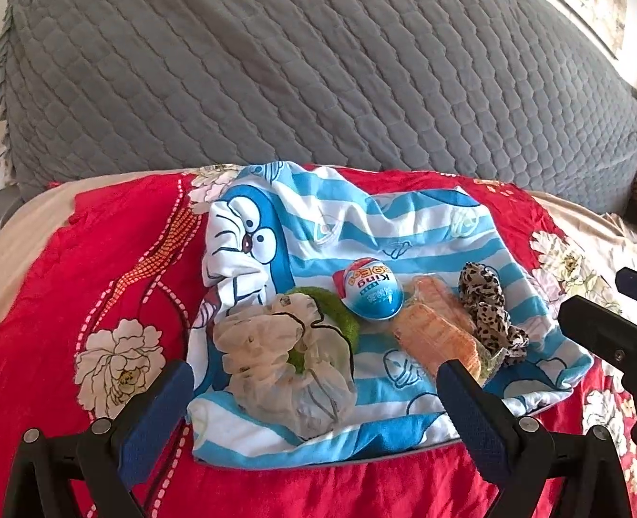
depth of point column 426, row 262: 0.308 m
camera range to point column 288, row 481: 0.158 m
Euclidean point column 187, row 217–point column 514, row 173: 0.706 m
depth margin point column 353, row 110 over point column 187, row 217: 0.144 m
